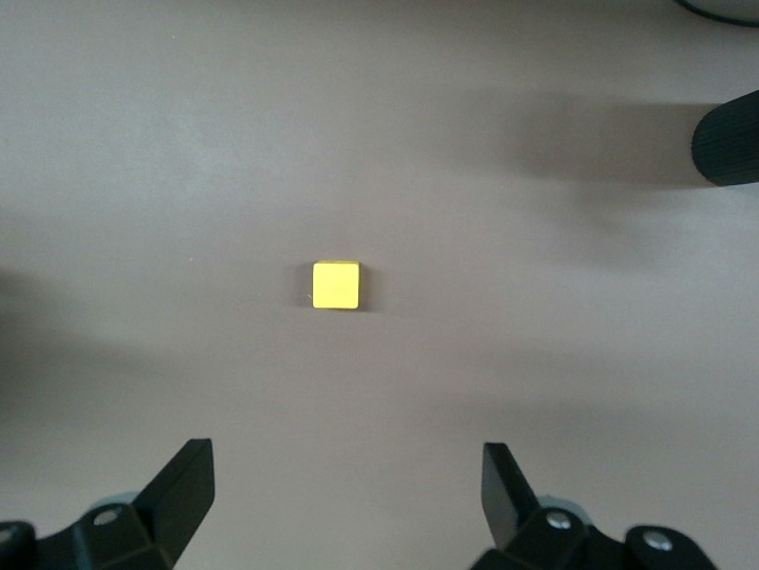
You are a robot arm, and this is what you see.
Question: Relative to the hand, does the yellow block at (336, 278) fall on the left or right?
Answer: Left, as far as I can tell.

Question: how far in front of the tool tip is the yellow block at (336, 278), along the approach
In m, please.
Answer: About 0.341 m.

